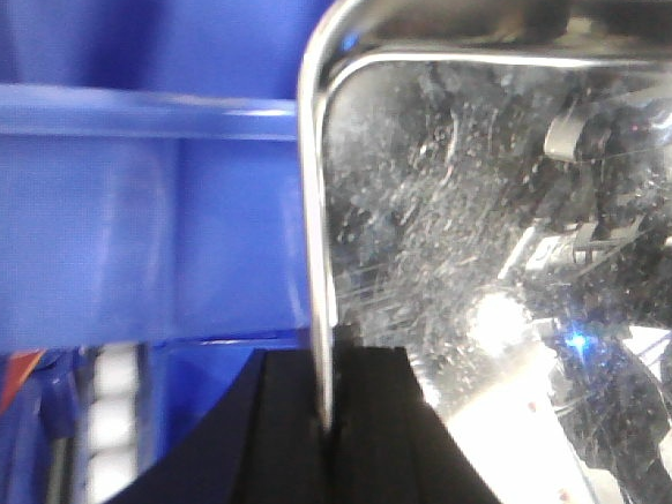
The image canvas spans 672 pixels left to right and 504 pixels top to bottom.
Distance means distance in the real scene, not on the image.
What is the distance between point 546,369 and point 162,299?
0.675 feet

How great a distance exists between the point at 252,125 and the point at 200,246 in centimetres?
8.7

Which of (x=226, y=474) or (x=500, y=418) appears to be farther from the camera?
(x=500, y=418)

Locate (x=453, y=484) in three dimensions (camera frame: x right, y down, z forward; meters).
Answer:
(0.015, 0.030, 0.076)

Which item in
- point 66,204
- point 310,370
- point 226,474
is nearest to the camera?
point 226,474

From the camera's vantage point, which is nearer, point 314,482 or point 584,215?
point 314,482

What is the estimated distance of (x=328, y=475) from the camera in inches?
3.30

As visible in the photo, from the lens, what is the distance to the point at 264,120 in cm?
23.3

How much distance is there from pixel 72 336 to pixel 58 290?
36 mm

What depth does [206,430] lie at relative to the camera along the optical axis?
86mm

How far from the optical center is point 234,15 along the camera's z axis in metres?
0.523

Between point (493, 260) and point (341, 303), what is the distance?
50mm

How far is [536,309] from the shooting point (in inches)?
7.01

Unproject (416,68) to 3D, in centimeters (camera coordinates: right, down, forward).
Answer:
(2.3, -5.2, 15.8)

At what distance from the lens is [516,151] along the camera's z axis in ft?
0.569

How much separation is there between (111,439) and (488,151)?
32.7cm

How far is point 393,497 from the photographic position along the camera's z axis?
0.243 feet

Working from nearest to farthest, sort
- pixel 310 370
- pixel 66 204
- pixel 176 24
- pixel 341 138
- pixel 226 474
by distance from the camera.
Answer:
pixel 226 474
pixel 310 370
pixel 341 138
pixel 66 204
pixel 176 24

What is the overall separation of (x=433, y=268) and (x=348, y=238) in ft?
0.091

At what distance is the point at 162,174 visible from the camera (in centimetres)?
25.2

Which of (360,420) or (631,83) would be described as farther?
(631,83)

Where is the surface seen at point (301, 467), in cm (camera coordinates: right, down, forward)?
(-0.5, 3.0, 8.2)

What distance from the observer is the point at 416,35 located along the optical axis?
15.0 centimetres
